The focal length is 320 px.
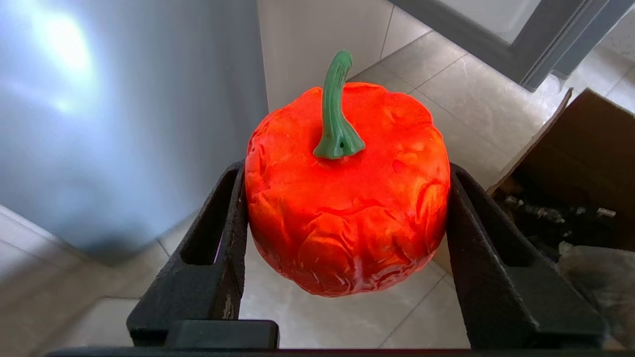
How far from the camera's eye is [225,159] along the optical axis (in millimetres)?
952

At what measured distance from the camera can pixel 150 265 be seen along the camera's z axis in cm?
98.3

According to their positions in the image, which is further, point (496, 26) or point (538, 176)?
point (538, 176)

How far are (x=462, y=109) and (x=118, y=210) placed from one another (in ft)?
4.29

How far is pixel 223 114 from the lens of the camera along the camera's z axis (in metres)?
0.83

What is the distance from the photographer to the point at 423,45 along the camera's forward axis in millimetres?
1547

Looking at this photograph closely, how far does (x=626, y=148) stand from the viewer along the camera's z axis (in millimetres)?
931

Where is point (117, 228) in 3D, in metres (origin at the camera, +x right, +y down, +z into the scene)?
(-0.530, 0.138, 0.850)

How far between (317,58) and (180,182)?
0.58 m

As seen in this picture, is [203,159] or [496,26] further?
[203,159]

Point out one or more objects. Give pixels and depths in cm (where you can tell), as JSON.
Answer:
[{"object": "curved green stem", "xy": [337, 126]}, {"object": "open brown cardboard box", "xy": [585, 164], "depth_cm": 103.2}]

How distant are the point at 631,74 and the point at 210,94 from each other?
80.18 inches

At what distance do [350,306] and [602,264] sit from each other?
2.130 ft

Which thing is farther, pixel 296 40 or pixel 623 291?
pixel 296 40

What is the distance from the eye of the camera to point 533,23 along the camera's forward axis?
26.3cm

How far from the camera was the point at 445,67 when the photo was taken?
1.48 meters

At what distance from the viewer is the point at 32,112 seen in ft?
1.75

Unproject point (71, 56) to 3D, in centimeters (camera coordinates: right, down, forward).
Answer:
(-39.4, -19.5, 51.4)
